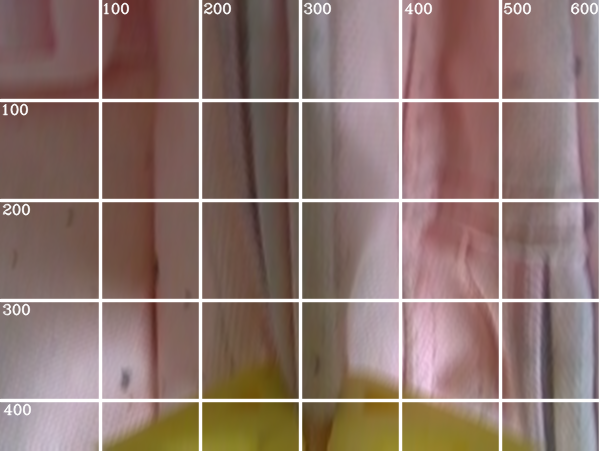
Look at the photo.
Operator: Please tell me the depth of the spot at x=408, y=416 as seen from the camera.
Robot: 3.1 inches.
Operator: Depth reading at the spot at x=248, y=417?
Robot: 3.1 inches.
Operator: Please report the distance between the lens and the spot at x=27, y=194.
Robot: 4.9 inches.
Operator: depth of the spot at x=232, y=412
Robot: 3.1 inches.
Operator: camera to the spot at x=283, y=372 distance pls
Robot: 3.5 inches.
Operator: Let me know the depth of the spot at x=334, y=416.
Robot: 3.1 inches.
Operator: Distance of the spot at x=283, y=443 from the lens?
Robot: 2.9 inches.
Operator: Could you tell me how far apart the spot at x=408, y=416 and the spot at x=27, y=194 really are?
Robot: 3.2 inches.
